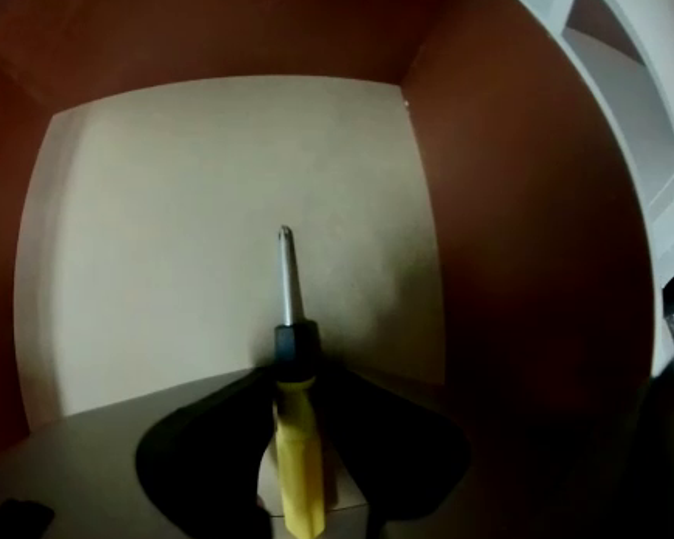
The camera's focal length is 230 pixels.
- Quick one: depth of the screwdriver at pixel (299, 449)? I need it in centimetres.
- It's roughly 10.0 centimeters from the lens.
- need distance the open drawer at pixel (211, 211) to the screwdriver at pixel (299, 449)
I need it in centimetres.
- Looks like 12.8 centimeters.
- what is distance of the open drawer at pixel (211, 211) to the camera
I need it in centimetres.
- Looks like 10.3 centimeters.
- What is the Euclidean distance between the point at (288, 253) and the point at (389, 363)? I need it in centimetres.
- That's roughly 7.5 centimeters.
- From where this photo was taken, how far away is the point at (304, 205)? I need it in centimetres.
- About 11.4 centimeters from the camera.
